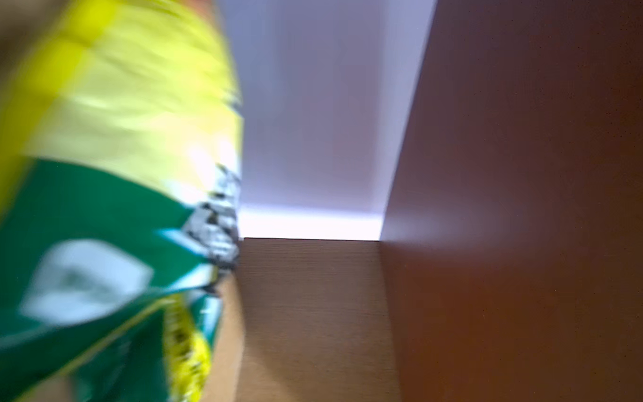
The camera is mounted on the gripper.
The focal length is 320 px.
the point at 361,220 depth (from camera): 42.3 cm
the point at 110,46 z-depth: 7.2 cm
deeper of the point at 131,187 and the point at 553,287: The point at 553,287
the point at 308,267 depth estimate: 34.6 cm
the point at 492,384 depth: 14.4 cm
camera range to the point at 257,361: 27.2 cm
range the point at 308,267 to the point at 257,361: 10.9 cm
